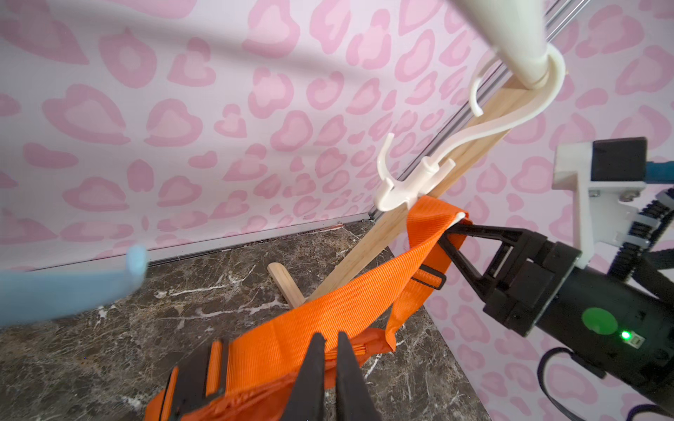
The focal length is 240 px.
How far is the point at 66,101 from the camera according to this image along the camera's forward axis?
0.216 m

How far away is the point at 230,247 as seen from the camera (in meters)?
0.479

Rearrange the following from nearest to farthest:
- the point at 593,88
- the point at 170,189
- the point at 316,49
the point at 316,49 → the point at 170,189 → the point at 593,88

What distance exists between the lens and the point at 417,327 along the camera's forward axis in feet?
1.907

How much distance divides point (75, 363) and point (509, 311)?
0.475 metres

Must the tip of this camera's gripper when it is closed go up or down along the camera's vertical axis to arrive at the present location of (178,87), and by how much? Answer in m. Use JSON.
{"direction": "up", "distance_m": 0.172}

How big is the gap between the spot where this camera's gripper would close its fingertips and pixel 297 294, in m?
0.392

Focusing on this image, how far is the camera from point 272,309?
17.41 inches

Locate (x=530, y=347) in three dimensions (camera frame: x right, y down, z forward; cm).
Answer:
(44.7, 28.6, 52.1)

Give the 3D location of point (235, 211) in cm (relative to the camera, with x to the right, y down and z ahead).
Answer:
(-18.1, 0.2, 45.4)

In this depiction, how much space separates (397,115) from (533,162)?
30.2cm

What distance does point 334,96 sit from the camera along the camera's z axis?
356 millimetres

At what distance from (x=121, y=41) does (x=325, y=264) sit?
47.1cm

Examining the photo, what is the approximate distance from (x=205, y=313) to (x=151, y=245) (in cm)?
14.9

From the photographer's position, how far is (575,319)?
0.159 m

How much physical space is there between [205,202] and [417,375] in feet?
1.760

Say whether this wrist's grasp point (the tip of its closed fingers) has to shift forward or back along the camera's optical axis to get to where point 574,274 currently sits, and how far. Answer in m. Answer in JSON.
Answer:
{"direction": "forward", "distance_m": 0.069}

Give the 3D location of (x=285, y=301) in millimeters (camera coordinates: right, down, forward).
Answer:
(-86, 169, 463)

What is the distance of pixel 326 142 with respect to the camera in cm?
42.7

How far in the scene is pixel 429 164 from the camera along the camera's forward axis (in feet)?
0.601

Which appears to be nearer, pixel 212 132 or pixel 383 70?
pixel 212 132

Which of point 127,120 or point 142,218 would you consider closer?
point 127,120

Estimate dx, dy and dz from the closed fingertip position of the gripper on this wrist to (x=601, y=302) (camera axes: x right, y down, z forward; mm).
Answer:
(177, 6, 58)

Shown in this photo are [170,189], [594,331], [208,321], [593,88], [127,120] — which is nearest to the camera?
[594,331]

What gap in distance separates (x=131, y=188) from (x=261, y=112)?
0.641 ft

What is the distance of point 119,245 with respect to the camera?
379 millimetres

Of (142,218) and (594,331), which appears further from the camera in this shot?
(142,218)
